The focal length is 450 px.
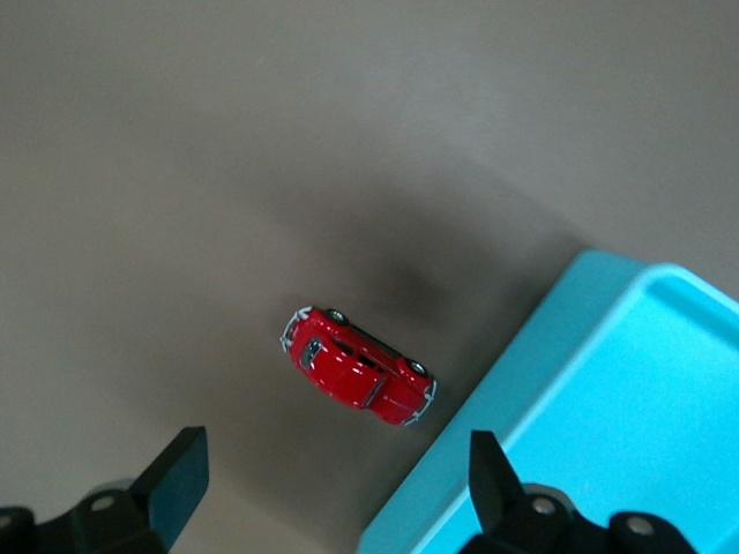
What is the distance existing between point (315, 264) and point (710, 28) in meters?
0.275

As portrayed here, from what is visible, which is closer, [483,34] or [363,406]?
[483,34]

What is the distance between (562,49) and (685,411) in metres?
0.258

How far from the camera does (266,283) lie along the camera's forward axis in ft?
1.059

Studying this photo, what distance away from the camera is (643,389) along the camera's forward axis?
311 millimetres

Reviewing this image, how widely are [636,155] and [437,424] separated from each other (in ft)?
0.747

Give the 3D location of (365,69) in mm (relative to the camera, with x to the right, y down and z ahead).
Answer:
(-4, -131, 279)

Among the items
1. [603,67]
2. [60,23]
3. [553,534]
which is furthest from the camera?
[60,23]

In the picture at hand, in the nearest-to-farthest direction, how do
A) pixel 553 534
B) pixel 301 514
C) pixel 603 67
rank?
pixel 553 534 → pixel 603 67 → pixel 301 514

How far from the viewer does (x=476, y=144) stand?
283 millimetres

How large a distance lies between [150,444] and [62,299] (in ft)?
0.449

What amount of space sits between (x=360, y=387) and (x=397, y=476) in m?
0.106

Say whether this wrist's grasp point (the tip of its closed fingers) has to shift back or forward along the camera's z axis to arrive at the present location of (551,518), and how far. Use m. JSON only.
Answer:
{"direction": "back", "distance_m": 0.064}

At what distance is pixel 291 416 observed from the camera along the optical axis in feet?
1.142

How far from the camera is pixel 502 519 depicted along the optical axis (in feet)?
0.336

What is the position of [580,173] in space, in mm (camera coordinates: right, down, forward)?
(131, -66, 280)

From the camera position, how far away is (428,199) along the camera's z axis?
0.295 metres

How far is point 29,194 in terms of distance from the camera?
1.066 ft

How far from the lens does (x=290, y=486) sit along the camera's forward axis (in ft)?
1.194

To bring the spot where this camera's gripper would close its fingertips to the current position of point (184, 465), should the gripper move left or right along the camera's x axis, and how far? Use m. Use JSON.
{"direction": "left", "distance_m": 0.045}

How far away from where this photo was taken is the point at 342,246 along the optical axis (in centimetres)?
31.0

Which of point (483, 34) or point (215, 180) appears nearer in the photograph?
point (483, 34)

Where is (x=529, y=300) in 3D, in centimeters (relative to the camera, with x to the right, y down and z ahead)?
(10.7, 1.5, 30.5)

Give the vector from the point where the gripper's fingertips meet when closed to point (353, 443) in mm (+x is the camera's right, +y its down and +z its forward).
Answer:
(-4, 69, 184)

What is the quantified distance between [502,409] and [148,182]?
0.913ft

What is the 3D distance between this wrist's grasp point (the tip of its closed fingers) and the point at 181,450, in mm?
57

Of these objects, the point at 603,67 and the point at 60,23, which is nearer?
the point at 603,67
